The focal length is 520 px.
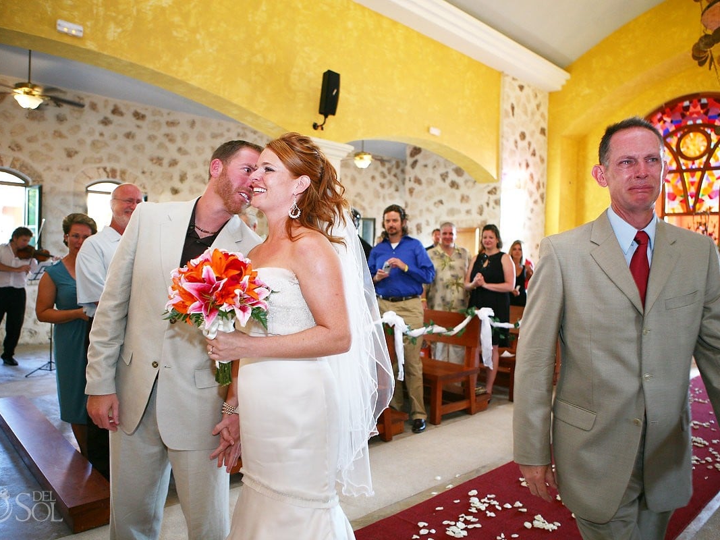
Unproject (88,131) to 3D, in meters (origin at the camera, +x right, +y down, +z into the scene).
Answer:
(-4.68, -2.38, 9.02)

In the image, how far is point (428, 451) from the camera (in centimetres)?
405

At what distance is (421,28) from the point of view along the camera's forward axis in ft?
24.0

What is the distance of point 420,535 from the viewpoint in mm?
2717

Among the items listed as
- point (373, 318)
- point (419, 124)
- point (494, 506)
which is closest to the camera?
point (373, 318)

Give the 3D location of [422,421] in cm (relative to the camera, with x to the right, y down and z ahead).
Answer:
(55, 134, 458)

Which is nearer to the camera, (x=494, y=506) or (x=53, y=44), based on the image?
(x=494, y=506)

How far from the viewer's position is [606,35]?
9.09 m

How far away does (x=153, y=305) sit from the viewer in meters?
1.96

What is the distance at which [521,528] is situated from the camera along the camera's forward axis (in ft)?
9.20

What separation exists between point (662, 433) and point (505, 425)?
11.1 feet

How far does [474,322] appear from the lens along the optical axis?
496cm

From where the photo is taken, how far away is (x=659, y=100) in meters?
9.53

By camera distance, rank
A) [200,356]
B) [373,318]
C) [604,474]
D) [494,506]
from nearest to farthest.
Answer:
[604,474] → [200,356] → [373,318] → [494,506]

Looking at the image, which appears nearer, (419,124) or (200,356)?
(200,356)

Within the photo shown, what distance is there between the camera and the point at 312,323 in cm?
175

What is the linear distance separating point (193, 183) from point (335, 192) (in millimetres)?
8884

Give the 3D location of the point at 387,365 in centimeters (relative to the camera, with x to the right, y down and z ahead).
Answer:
(13, 43, 234)

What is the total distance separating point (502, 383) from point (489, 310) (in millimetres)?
1700

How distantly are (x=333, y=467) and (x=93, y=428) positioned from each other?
97.4 inches

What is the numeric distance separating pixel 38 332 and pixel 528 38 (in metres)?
9.67

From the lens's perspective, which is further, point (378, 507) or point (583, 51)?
point (583, 51)

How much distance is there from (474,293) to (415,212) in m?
5.35
